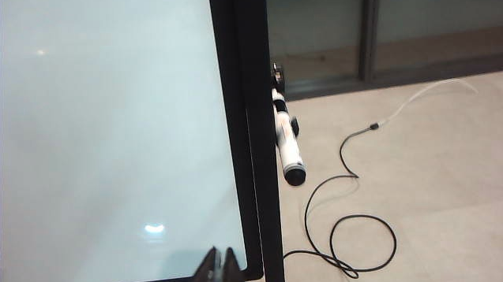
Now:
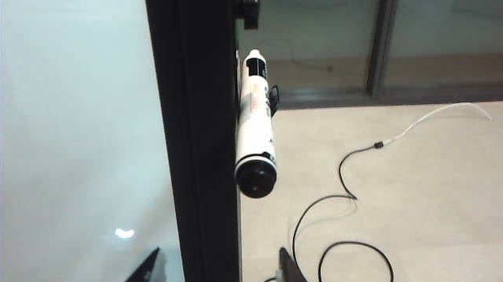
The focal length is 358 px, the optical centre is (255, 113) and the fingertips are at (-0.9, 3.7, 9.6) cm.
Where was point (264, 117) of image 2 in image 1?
[293, 140]
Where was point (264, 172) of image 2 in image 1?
[300, 172]
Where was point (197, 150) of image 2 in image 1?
[253, 163]
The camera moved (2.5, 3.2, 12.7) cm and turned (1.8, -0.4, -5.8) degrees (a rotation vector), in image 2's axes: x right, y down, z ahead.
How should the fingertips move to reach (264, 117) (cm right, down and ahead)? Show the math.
In image 1: (293, 140)
Lens distortion: small
Corrected for the turn = (293, 140) rotated by (-1.8, 0.4, 5.8) degrees = (292, 155)
Disparity in y = 155 - 117 = 38 px
Pixels from centre = 155 - 113 = 42 px
Depth = (focal length * move down - pixels from centre * move ahead) / disparity = (358 * 3.2 - 42 * 12.7) / 38 = (1145.6 - 533.4) / 38 = 612.2 / 38 = 16.1 cm
Right of the camera = (x - centre x) * depth / focal length = (264 - 255) * 16.1 / 358 = 0.4 cm
Down from the camera = (y - centre y) * depth / focal length = (117 - 113) * 16.1 / 358 = 0.2 cm
From the fingertips = (right, down, depth) - fingertips = (0.4, 0.2, 16.1) - (-0.9, 3.7, 9.6) = (1.3, -3.5, 6.5) cm
Would closing now pinch that exact spot? no
